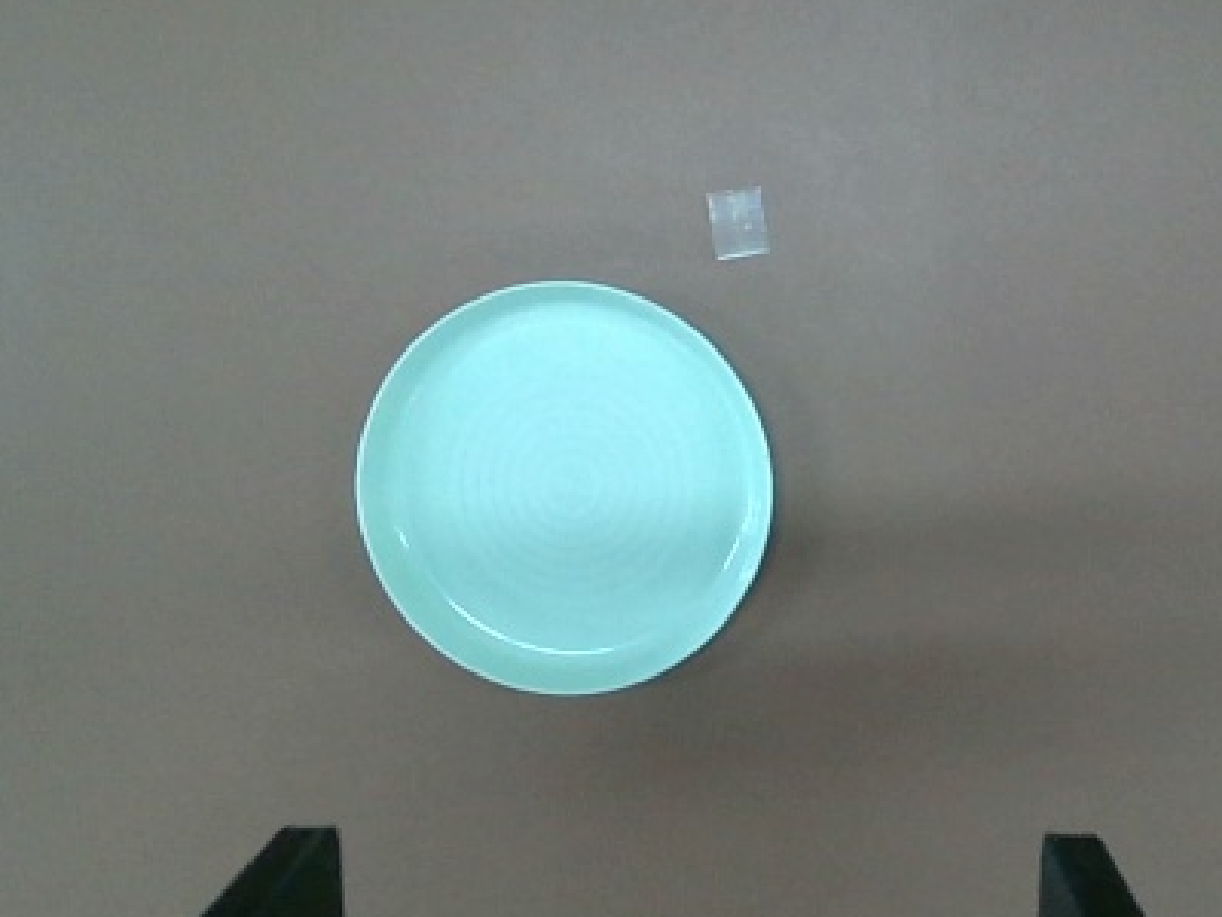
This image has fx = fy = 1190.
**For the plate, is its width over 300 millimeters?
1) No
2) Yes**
1

